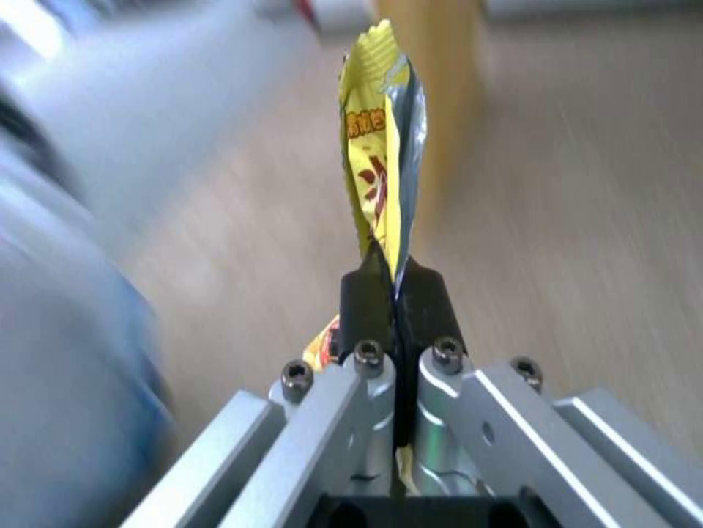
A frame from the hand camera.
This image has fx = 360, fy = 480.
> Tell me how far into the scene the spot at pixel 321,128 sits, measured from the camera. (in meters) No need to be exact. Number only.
0.79
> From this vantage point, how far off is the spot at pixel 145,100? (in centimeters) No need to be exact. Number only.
119
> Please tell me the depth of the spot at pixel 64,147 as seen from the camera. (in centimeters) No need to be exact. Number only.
116
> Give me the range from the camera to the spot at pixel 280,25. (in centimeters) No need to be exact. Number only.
125
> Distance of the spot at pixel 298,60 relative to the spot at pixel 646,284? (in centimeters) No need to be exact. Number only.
93
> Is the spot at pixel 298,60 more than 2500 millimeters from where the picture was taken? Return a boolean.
false
